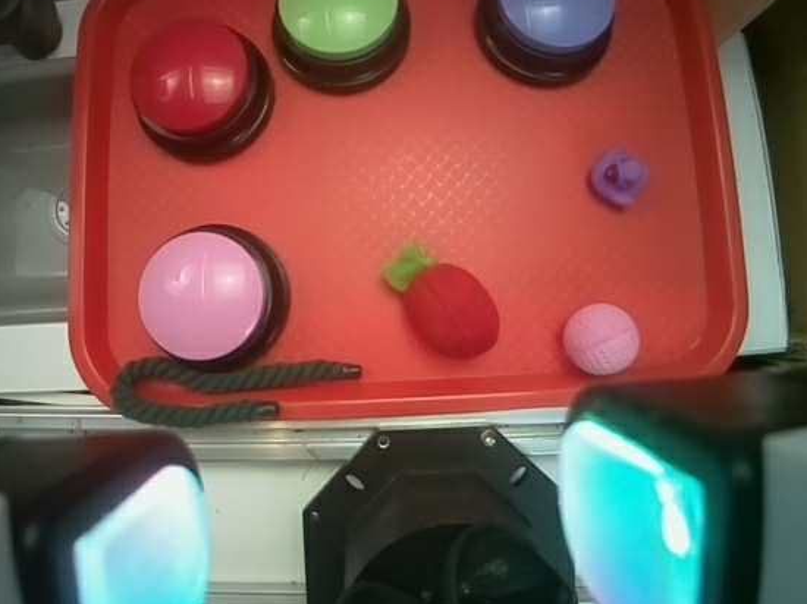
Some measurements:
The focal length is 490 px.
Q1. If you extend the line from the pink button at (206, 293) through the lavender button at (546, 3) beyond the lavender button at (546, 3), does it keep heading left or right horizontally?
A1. Right

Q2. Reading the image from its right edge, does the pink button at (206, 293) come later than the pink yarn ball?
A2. Yes

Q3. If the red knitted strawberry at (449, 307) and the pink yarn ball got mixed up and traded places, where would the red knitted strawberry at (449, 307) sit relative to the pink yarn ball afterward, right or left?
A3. Right

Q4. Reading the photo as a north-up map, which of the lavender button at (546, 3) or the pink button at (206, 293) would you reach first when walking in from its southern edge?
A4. The pink button

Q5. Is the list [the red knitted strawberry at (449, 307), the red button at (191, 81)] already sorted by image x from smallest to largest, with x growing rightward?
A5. No

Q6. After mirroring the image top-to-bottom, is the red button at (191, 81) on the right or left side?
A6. Left

